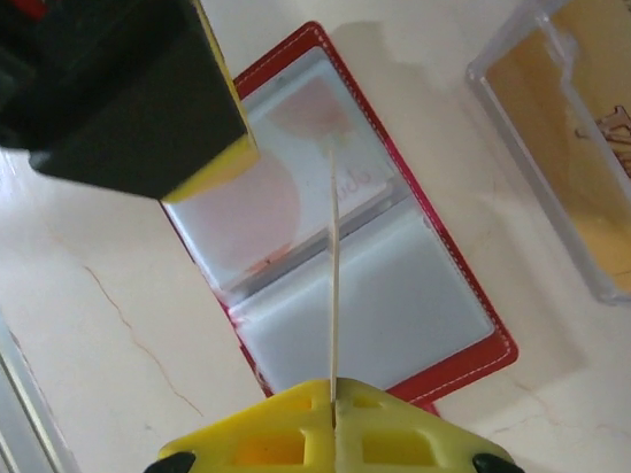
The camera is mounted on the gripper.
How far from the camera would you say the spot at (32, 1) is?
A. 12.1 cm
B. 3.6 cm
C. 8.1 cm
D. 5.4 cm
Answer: C
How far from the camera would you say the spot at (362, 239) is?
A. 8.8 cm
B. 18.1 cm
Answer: B
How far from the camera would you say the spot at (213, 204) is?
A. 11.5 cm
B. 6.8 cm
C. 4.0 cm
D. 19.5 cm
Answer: D
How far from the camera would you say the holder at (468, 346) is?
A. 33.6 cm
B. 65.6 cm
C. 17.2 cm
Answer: C
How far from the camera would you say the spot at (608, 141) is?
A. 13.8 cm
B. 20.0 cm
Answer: A
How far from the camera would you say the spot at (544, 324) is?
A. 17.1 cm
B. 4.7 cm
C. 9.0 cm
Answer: A
